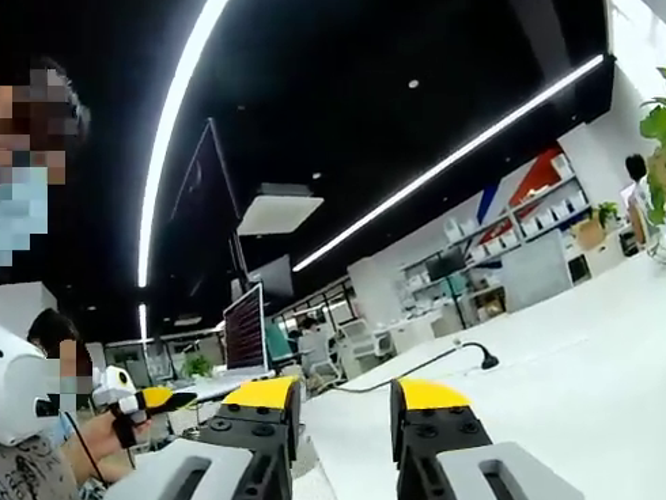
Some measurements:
Prompt: Report the depth value at the spot at (x=249, y=211). Reply in plain English.
Response: Roughly 3.26 meters.

Prompt: Report the depth value at the spot at (x=292, y=224). Reply in plain English.
Response: Roughly 3.94 meters.

Prompt: Report the depth value at the spot at (x=369, y=260). Reply in plain English.
Response: Roughly 5.60 meters.

Prompt: Report the depth value at the spot at (x=171, y=314). Reply in plain English.
Response: Roughly 5.17 meters.

Prompt: Report the depth value at the spot at (x=231, y=38). Reply in plain English.
Response: Roughly 1.60 meters.

Prompt: Report the depth value at the spot at (x=423, y=322). Reply in plain English.
Response: Roughly 3.38 meters.

